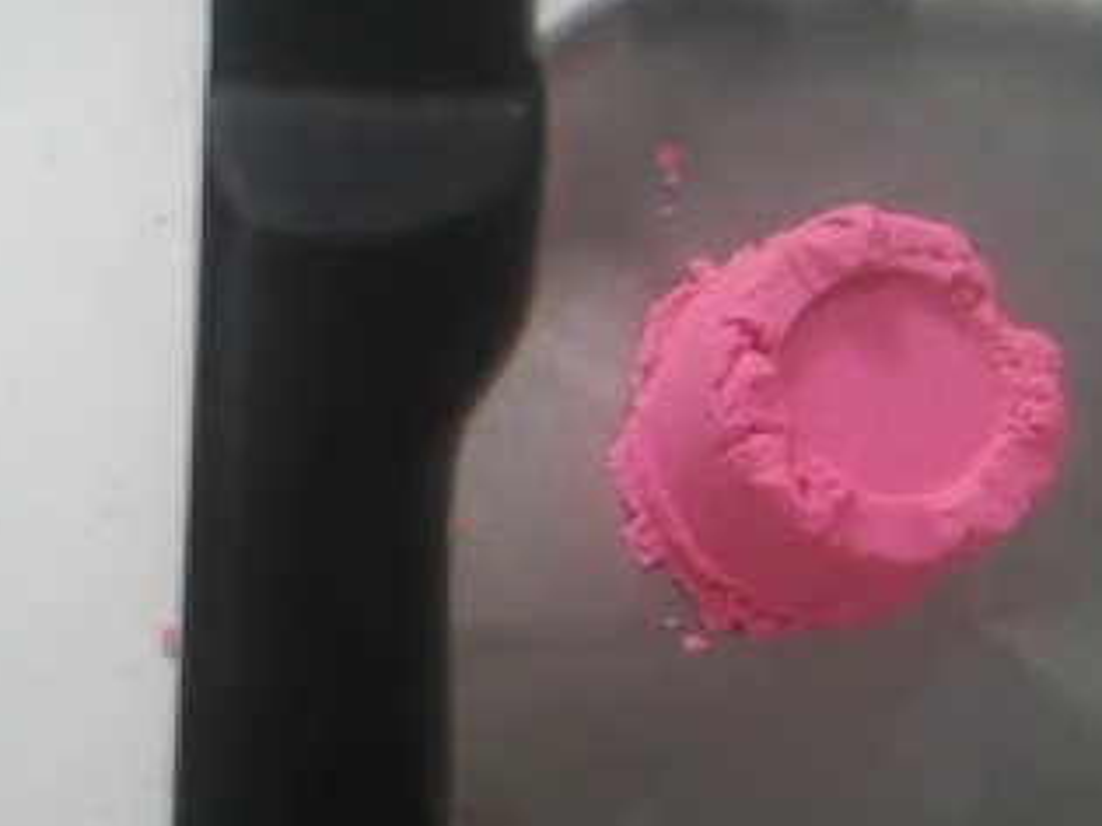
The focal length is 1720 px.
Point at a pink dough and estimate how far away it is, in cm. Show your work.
Position in the image: (841, 428)
Edges: (639, 553), (995, 299)
Size in the image = sqrt((995 - 639)^2 + (553 - 299)^2) = 437 px
Physical size: about 7.9 cm
Depth = focal length * physical size / size in the image = 1720 * 7.9 / 437 = 31.1 cm
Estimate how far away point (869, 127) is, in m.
0.363
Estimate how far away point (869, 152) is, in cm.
36.2
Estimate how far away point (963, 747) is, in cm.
33.8
